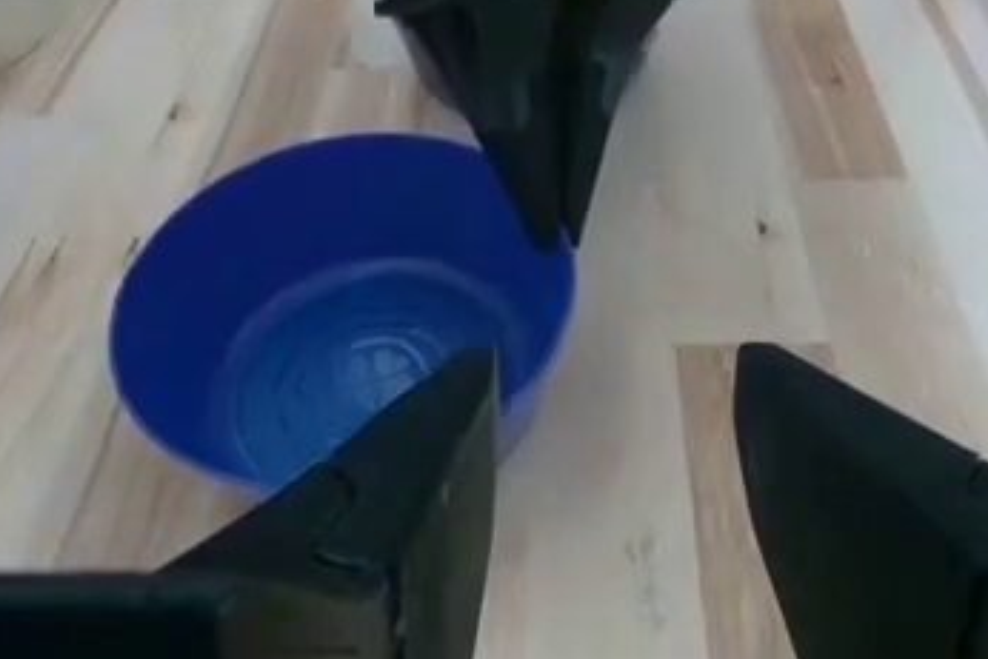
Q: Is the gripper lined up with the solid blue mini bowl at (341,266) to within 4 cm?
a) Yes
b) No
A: b) No
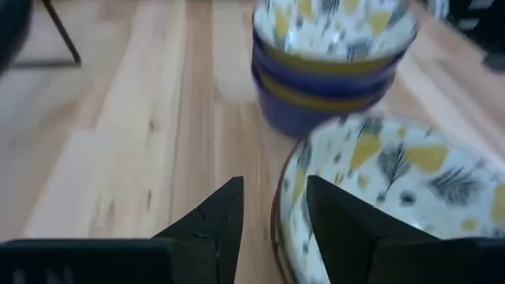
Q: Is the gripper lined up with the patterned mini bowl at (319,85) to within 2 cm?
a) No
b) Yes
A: a) No
